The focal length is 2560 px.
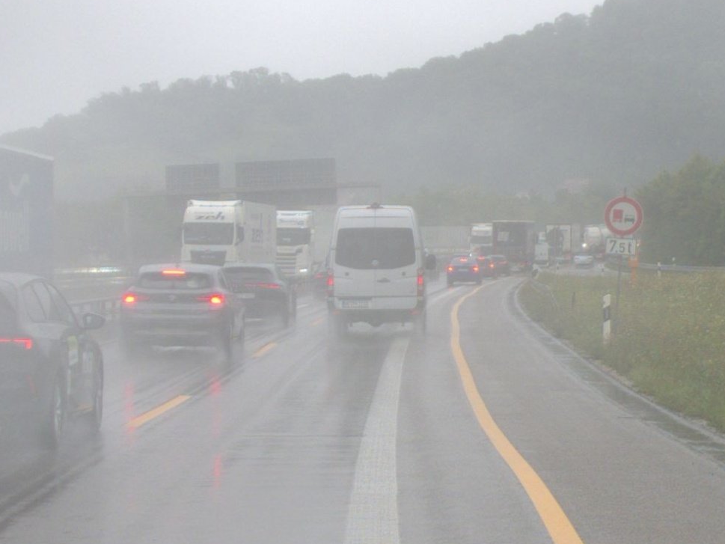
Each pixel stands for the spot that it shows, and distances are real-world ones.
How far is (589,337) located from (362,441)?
5.21 metres

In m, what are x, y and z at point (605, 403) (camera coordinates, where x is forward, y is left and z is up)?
(47.88, -4.55, -2.44)

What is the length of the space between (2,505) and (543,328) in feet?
97.9

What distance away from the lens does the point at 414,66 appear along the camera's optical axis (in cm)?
4818

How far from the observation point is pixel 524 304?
159 feet

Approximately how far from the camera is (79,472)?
18.7 meters

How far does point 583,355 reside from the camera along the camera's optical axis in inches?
1892

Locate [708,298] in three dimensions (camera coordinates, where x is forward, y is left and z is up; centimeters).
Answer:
(4795, -649, -49)

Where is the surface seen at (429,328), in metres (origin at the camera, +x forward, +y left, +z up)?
(48.25, -1.25, -1.05)

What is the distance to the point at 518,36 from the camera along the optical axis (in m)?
48.0

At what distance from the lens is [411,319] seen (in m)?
48.3

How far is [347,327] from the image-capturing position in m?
48.5

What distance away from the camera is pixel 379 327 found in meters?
48.2

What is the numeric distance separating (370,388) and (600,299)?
5.13 metres

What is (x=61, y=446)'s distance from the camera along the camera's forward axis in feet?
63.9
